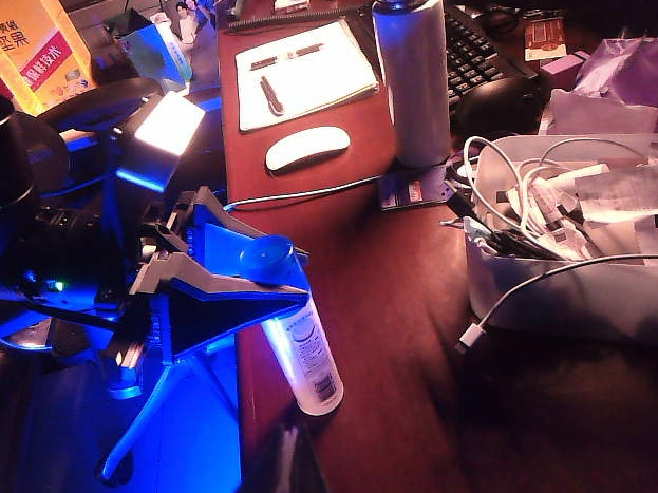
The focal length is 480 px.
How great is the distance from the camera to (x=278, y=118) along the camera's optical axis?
720 millimetres

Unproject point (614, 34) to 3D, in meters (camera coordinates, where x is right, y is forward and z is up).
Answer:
(0.394, 0.659, 0.293)

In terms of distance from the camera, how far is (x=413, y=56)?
470mm

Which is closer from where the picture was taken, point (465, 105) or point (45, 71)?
point (465, 105)

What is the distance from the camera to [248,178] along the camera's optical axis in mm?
636

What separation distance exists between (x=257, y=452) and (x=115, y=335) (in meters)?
0.169

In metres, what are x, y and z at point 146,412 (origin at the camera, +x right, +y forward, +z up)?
(-0.431, 1.145, -0.391)

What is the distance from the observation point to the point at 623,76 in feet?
1.472

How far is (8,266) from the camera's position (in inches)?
10.46

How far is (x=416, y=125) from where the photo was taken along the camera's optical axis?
52.5 cm

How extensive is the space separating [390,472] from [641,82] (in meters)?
0.418

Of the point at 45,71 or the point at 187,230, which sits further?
the point at 45,71

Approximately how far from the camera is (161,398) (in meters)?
1.149

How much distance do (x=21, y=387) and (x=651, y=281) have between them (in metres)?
1.570

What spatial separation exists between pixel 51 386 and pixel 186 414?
485 millimetres

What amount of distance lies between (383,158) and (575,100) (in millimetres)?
220

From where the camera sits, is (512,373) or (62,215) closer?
(62,215)

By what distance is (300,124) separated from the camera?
0.704m

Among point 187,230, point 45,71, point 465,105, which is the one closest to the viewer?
point 187,230

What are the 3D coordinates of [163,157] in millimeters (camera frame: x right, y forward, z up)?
(-78, 228, 42)

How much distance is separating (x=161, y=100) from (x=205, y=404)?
46.86 inches

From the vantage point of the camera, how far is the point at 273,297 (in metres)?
0.280

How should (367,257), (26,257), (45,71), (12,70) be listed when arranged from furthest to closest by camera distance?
(45,71)
(12,70)
(367,257)
(26,257)
